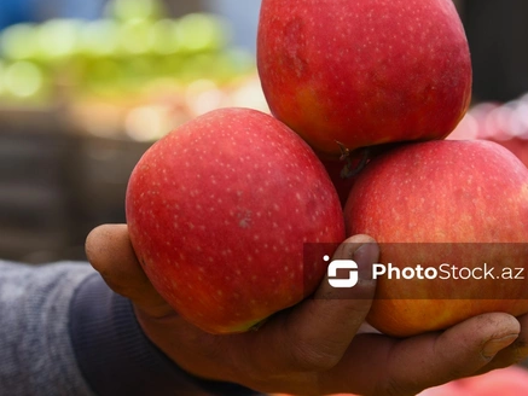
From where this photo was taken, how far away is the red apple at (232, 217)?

507 mm

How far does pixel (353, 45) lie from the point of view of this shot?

537 mm

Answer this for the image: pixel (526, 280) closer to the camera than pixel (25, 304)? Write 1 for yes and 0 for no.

1

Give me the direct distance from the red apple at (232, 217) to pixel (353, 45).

92 mm

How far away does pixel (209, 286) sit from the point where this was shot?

510 mm

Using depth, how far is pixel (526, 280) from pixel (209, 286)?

130 mm

